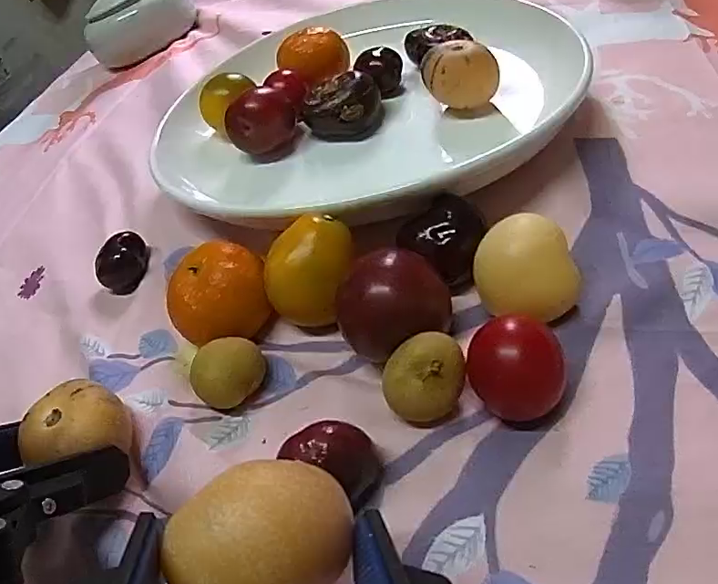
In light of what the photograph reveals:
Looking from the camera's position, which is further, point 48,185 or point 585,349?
point 48,185

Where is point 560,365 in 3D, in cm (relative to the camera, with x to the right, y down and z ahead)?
(6.2, 2.0, 16.2)

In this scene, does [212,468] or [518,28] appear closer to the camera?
[212,468]

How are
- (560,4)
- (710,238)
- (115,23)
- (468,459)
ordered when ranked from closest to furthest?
(468,459), (710,238), (560,4), (115,23)

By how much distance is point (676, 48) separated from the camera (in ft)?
0.967

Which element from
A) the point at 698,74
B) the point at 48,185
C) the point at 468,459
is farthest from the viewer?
the point at 48,185

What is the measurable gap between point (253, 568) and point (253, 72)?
1.177 feet

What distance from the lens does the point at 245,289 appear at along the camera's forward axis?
213 millimetres

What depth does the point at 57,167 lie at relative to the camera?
0.434 metres

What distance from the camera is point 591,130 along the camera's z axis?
26.3cm

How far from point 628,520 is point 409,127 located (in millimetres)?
223

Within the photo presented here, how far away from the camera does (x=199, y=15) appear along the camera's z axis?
2.045ft

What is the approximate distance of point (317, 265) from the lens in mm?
203

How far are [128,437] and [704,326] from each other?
0.214 m

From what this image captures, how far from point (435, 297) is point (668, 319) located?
8.7cm

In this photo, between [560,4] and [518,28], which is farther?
[560,4]

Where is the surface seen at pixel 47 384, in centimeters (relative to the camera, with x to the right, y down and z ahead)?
(-15.3, 4.2, 24.4)

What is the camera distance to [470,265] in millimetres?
208

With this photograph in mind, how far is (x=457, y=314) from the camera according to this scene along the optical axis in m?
0.209

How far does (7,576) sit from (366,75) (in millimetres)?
287

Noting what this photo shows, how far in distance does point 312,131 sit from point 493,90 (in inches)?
4.01

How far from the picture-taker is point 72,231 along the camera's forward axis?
13.66 inches

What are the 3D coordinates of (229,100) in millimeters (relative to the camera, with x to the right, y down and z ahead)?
(-74, -118, 321)
